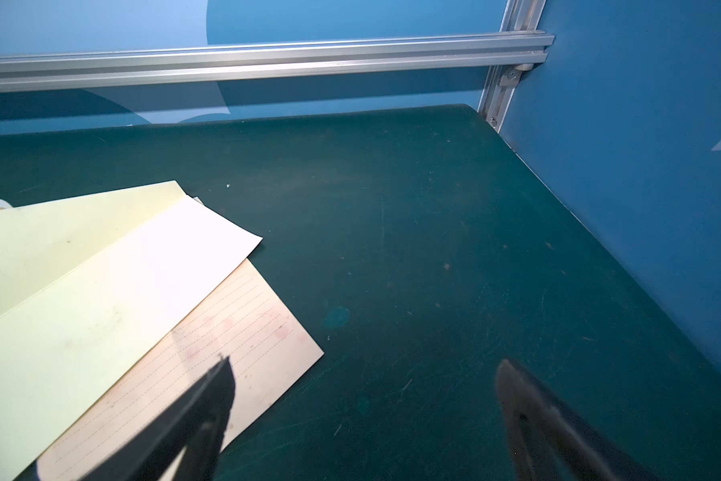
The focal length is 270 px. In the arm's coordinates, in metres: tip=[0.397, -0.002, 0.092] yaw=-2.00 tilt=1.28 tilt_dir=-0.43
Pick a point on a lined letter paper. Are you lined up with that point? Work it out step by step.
Lined letter paper: pixel (241, 333)
Going straight down, the gripper lands at: (360, 437)
Error right in the image ≈ -0.084 m
Error up in the image ≈ 0.055 m
Image right, in the arm's axes = (cos(yaw), sin(yaw)) = (cos(-2.00), sin(-2.00)) = (-0.416, -0.909)
Image up, in the arm's axes = (-sin(yaw), cos(yaw)) = (0.909, -0.416)
Move = error right × image right + error up × image up = -0.084 × (-0.416, -0.909) + 0.055 × (0.909, -0.416) = (0.085, 0.053) m
Target = tip + move = (0.397, -0.002) + (0.085, 0.053) = (0.482, 0.051) m
Distance to move = √(0.085² + 0.053²) = 0.100 m
Lined up (within 0.02 m)? 0.100 ≥ 0.02, so no
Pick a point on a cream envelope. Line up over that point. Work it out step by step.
Cream envelope: pixel (100, 291)
Going straight down, the gripper lands at: (360, 437)
Error right in the image ≈ -0.203 m
Error up in the image ≈ 0.083 m
Image right, in the arm's axes = (cos(yaw), sin(yaw)) = (cos(-2.00), sin(-2.00)) = (-0.416, -0.909)
Image up, in the arm's axes = (-sin(yaw), cos(yaw)) = (0.909, -0.416)
Move = error right × image right + error up × image up = -0.203 × (-0.416, -0.909) + 0.083 × (0.909, -0.416) = (0.160, 0.150) m
Target = tip + move = (0.397, -0.002) + (0.160, 0.150) = (0.557, 0.148) m
Distance to move = √(0.160² + 0.150²) = 0.219 m
Already lined up (within 0.02 m)? 0.219 ≥ 0.02, so no
